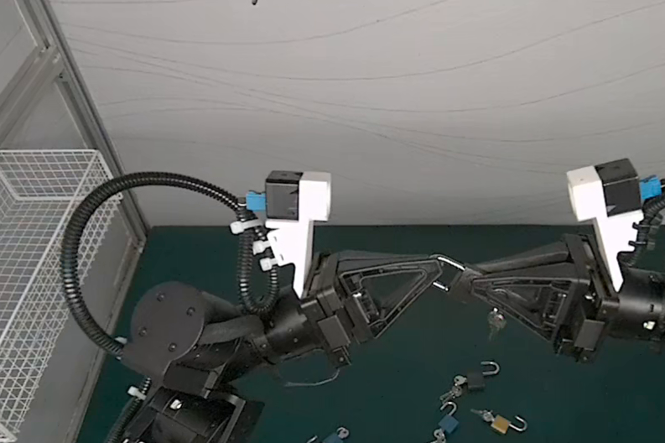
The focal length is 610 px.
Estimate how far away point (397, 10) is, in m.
0.925
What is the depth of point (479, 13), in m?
0.920
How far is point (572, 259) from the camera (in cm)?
47.8
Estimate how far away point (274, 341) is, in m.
0.481
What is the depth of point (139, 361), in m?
0.420
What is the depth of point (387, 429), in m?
0.955
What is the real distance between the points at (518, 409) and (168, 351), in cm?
68.2
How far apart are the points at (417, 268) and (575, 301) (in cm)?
12.4
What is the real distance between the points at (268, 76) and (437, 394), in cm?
59.1
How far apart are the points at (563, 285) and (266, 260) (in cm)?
22.7
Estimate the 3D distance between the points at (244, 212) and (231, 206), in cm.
1.5
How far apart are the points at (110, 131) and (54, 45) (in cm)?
17.5
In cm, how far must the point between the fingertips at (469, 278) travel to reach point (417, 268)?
4.5
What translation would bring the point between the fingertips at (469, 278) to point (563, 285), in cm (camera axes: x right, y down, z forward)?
6.8, 0.6, -3.3
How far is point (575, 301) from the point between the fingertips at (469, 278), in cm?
8.5
